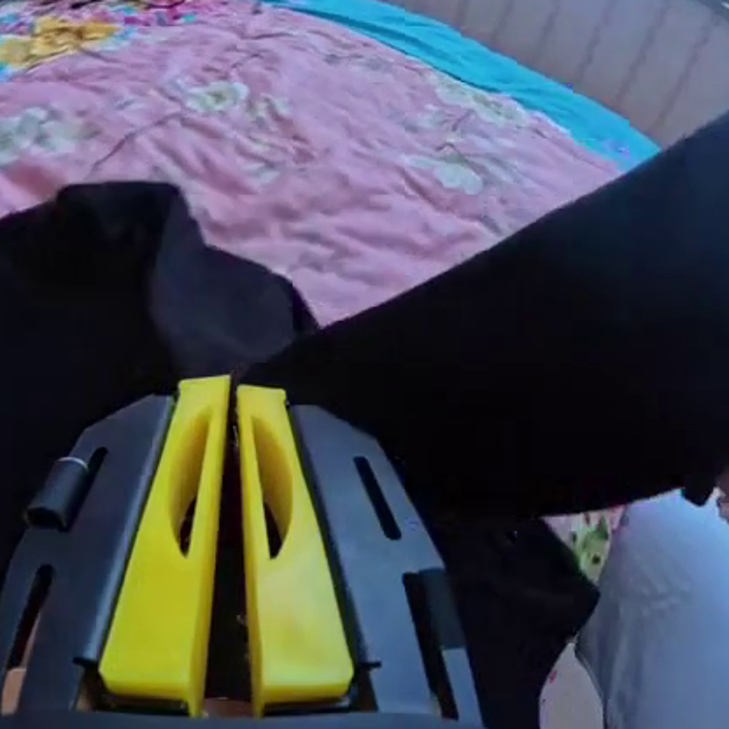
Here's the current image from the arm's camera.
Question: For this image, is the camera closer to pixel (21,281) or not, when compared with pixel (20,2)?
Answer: yes

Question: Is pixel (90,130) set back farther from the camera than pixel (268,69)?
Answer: no

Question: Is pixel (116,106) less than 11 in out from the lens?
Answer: no

